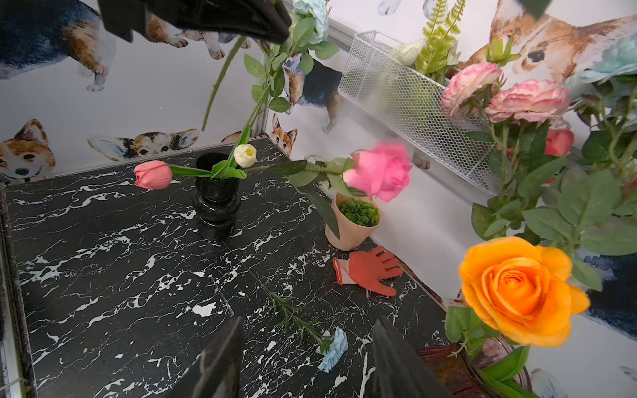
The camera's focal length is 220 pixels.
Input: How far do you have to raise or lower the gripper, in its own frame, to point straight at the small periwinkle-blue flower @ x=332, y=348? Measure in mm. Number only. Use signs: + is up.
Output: -318
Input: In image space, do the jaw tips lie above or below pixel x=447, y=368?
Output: above
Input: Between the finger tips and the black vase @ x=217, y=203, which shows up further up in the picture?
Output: the black vase @ x=217, y=203
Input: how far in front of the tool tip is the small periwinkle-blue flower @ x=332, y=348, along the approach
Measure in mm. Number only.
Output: 191
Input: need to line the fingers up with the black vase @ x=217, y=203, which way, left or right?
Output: left
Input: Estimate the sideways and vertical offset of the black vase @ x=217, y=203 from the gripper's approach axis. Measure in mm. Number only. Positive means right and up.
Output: (-197, -126)
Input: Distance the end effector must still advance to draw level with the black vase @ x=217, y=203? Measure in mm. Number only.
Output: 354
